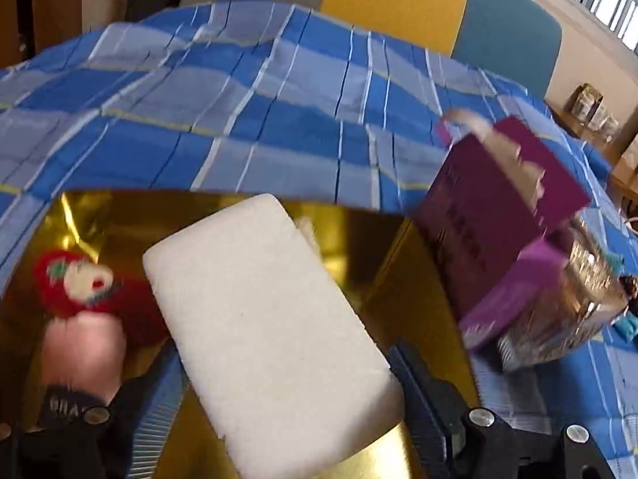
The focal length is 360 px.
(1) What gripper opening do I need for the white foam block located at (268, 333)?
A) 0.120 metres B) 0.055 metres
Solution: B
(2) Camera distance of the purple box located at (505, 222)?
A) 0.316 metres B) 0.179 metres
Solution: B
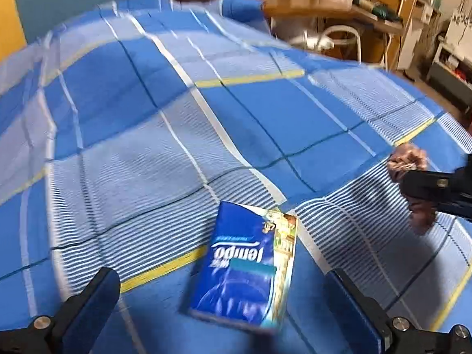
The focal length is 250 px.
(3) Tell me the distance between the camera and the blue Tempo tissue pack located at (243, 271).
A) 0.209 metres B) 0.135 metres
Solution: B
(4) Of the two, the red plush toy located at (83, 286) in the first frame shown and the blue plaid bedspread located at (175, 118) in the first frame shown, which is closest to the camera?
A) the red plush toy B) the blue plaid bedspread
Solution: A
